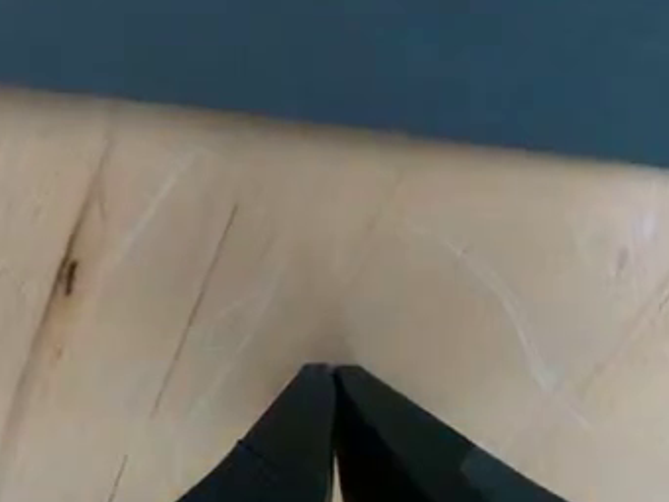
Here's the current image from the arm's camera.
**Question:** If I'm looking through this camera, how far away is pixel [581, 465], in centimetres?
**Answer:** 11.2 cm from the camera.

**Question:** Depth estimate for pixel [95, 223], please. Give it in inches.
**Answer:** I'd estimate 3.9 in.

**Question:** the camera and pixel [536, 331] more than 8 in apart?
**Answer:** no

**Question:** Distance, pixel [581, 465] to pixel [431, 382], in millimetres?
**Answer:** Somewhere around 29 mm.

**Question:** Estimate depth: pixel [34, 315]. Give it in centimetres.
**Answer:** Depth: 10.1 cm.

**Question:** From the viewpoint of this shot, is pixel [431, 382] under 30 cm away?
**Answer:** yes

